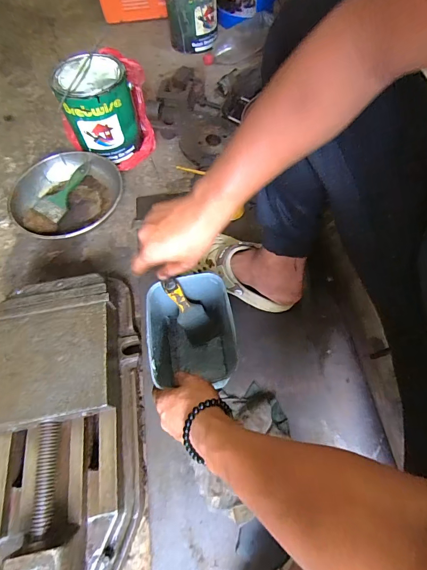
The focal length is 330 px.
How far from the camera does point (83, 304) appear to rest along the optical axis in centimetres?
56.2

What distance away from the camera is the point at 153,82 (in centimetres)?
106.7

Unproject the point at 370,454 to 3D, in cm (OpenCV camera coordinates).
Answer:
(25.5, 26.7, 56.5)

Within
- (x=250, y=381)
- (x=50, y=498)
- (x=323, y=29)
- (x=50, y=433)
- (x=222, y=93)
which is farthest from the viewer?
(x=222, y=93)

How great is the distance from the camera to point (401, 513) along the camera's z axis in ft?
0.64

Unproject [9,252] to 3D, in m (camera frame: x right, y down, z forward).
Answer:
(-0.472, -0.082, 0.775)

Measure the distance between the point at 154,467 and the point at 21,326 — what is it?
308 millimetres

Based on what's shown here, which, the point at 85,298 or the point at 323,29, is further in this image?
the point at 85,298

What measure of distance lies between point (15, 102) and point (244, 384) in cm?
116.6

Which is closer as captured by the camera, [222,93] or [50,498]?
[50,498]

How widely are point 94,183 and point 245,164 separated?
0.64 metres

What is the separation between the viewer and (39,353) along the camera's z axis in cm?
53.6

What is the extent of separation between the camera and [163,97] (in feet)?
2.79

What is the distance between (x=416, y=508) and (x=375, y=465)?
0.142 feet

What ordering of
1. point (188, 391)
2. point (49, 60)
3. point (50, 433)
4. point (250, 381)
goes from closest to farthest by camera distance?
point (188, 391), point (50, 433), point (250, 381), point (49, 60)

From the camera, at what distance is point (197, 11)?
96.1cm

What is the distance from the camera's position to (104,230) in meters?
0.77

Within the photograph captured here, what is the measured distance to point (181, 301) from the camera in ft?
1.74

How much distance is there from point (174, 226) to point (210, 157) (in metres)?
0.52

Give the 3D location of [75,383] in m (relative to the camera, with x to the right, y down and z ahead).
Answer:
(-0.201, 0.139, 0.513)

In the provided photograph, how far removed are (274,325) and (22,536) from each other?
18.75 inches

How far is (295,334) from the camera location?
2.096 feet

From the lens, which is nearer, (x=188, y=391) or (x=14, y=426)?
(x=188, y=391)
